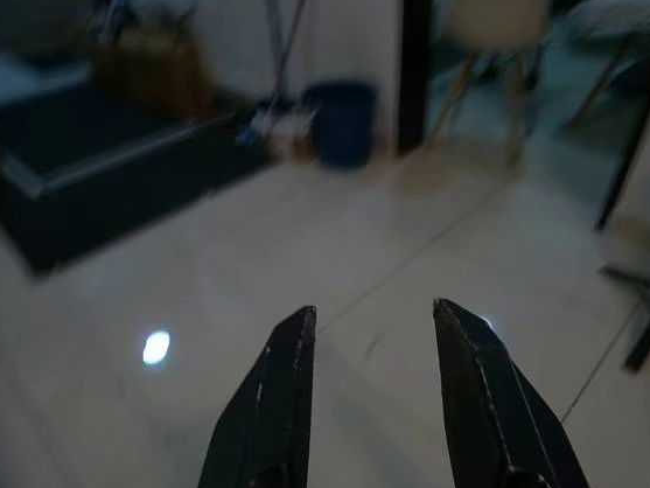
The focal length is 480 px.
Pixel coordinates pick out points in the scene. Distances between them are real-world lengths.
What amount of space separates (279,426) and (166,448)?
3.183 feet

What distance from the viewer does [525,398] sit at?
0.075 meters

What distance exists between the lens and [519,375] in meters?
0.080

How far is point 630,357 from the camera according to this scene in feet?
3.277

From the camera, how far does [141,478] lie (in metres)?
0.883

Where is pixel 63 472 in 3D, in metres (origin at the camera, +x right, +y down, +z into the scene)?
(-0.500, 0.437, 0.901)

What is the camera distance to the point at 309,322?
0.100 m

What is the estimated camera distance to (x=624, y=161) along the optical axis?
125.0 centimetres

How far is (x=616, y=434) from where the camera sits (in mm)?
879

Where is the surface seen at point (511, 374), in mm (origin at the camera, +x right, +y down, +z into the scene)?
(32, 22, 79)

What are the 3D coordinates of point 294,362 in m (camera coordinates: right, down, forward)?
(-0.005, 0.021, 0.082)

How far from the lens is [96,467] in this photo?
2.960 ft

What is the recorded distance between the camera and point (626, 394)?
94.3cm

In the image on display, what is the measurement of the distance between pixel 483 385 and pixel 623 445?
1.014 meters

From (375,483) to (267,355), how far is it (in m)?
0.855
